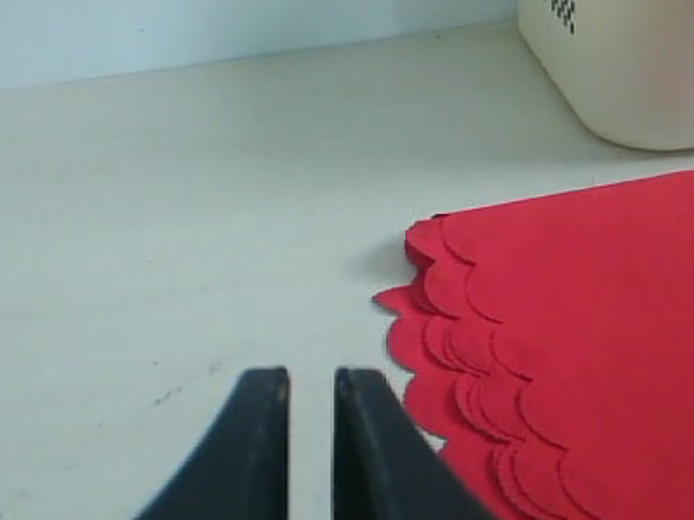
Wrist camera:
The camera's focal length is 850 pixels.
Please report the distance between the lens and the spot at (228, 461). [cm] The depth is 9.0 centimetres.
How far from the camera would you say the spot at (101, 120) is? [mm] 609 millimetres.
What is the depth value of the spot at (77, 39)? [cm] Looks like 65.3 centimetres.
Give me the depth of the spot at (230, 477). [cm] I'd say 8.7 centimetres.
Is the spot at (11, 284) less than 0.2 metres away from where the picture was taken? no
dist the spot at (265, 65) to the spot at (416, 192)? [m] I get 0.230 metres.
